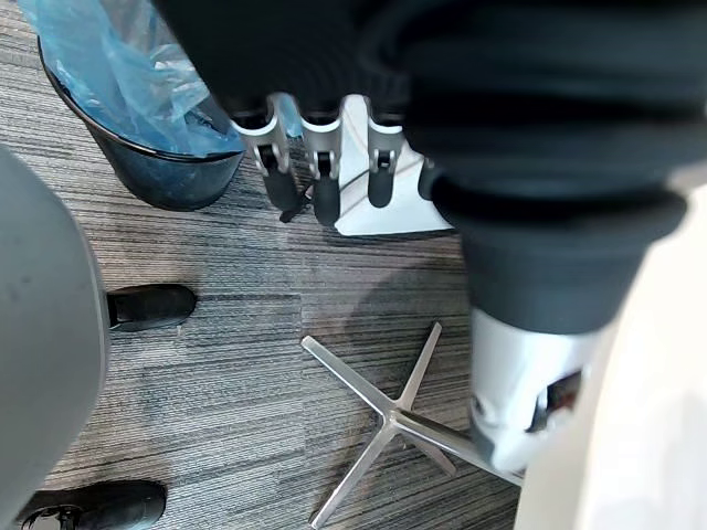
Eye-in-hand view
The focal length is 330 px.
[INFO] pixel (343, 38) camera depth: 5 cm
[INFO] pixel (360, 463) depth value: 61 cm
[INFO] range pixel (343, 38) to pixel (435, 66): 2 cm
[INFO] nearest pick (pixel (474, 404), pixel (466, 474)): pixel (474, 404)
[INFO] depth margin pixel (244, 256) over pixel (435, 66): 55 cm
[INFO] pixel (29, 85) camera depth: 49 cm
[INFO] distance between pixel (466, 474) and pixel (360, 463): 30 cm
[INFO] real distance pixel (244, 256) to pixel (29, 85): 39 cm
